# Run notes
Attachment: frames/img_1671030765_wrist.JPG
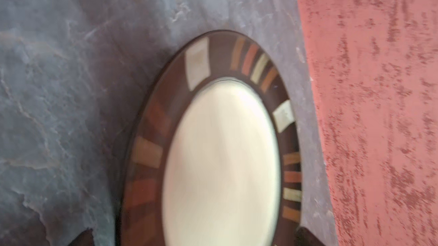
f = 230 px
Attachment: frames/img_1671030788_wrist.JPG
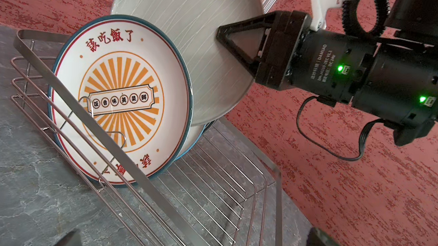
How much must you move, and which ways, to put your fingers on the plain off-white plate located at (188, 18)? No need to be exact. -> 4 millimeters left; 59 millimeters up; 247 millimeters forward
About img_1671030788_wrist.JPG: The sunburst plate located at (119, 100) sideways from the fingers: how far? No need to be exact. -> 96 millimeters left
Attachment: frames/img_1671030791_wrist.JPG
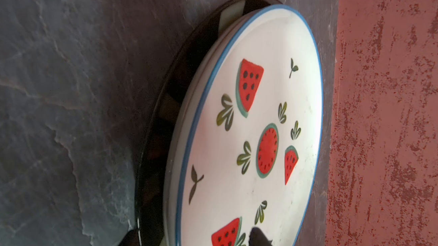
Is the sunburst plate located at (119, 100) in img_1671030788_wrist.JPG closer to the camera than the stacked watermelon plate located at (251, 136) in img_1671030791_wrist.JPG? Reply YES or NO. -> NO
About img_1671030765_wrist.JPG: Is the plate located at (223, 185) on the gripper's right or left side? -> right
